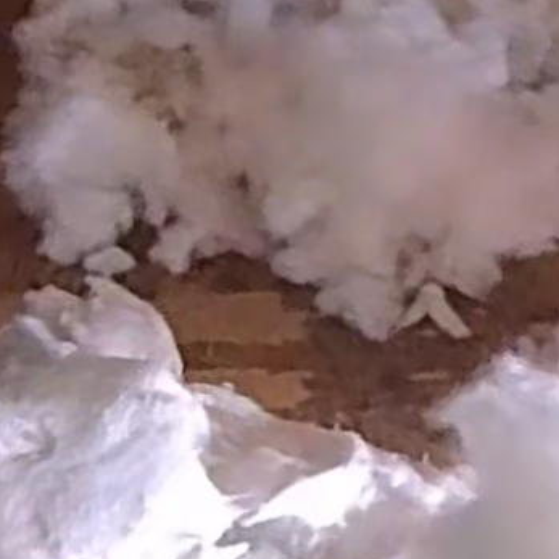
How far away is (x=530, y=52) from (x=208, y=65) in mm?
245

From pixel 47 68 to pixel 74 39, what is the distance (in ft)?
0.114

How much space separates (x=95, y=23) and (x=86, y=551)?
472 mm

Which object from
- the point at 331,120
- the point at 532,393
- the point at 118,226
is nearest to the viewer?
the point at 532,393

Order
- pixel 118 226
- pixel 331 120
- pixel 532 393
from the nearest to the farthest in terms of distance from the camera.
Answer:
pixel 532 393, pixel 331 120, pixel 118 226

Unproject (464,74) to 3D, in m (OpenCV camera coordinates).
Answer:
(0.128, -0.141, 0.849)

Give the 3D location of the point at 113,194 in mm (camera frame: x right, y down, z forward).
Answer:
(-118, -61, 898)

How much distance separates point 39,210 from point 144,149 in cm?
9.2

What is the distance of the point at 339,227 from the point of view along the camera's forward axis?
0.840m

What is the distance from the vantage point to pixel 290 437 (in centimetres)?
74.8

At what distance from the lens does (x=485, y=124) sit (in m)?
0.809

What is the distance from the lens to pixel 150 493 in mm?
651

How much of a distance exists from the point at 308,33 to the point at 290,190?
0.120 meters

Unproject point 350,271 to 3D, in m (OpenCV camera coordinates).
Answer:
(0.049, -0.006, 0.853)

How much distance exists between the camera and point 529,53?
0.932m

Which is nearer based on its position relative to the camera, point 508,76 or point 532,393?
point 532,393

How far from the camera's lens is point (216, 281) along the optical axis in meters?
0.945

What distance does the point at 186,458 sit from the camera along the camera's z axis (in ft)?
2.175

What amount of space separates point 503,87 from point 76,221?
0.316m

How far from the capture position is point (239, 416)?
0.741m

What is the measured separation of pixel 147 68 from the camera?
960 millimetres

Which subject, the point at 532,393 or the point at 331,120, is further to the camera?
the point at 331,120
